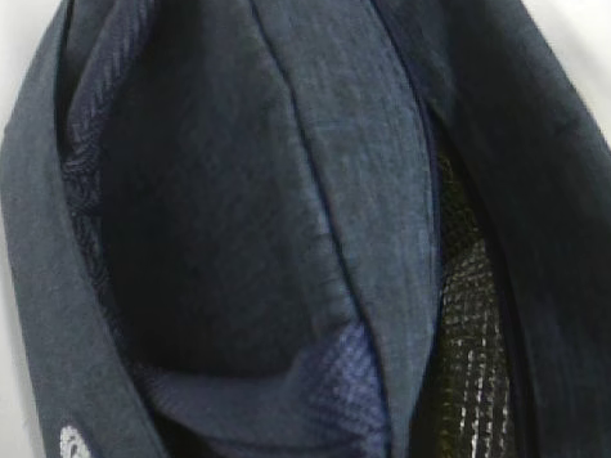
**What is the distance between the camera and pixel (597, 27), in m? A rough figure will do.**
0.47 metres.

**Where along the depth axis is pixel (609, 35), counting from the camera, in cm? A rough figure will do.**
Its depth is about 47 centimetres.

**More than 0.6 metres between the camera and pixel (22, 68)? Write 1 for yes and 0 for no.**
0

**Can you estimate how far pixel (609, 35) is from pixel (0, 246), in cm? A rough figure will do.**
Around 43 centimetres.

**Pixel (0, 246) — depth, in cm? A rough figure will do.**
Somewhere near 29 centimetres.

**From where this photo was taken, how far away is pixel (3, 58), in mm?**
Around 320 millimetres.

